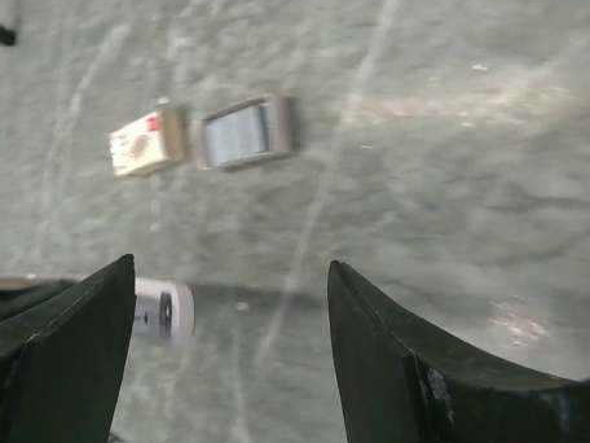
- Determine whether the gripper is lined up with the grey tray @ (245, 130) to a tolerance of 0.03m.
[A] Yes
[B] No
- B
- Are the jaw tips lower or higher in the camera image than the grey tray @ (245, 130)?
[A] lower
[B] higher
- A
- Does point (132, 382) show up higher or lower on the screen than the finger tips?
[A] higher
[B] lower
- B
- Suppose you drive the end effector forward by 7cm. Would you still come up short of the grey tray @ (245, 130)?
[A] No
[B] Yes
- B
